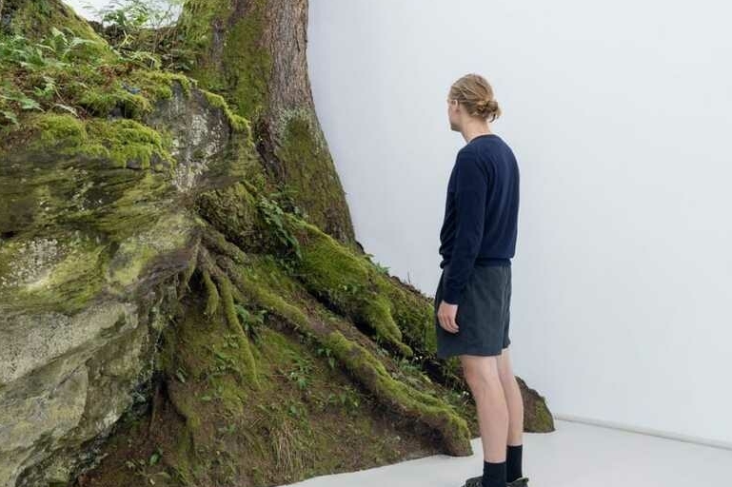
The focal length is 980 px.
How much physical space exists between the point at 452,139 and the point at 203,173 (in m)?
3.60

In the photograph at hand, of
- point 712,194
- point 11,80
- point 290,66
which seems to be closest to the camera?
point 11,80

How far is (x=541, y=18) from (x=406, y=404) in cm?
318

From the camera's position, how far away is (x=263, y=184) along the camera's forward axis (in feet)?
24.0

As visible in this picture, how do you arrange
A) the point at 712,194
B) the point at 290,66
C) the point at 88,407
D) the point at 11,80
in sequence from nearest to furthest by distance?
the point at 11,80 → the point at 88,407 → the point at 712,194 → the point at 290,66

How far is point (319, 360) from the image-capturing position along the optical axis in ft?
20.5

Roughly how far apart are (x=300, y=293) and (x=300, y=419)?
3.97 feet

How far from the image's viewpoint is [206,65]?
7879 mm

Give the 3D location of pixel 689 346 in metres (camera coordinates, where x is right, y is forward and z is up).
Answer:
(2.07, 6.80, -0.64)

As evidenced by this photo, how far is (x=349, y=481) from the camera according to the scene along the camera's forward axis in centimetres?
557

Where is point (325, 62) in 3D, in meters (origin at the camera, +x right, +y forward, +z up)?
(-0.39, 9.14, 1.71)

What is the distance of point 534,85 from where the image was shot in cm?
756

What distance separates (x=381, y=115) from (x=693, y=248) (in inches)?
118

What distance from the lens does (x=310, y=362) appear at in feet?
20.3

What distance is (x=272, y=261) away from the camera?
691 cm

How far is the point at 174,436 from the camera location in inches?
210

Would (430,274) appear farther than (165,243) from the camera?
Yes

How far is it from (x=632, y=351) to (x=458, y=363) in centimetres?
118

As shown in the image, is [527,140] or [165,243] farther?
[527,140]

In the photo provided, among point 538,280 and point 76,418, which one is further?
point 538,280

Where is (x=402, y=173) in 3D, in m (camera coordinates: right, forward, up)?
(0.30, 8.57, 0.62)

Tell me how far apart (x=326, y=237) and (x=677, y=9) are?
9.35 feet

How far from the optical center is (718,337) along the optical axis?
667cm
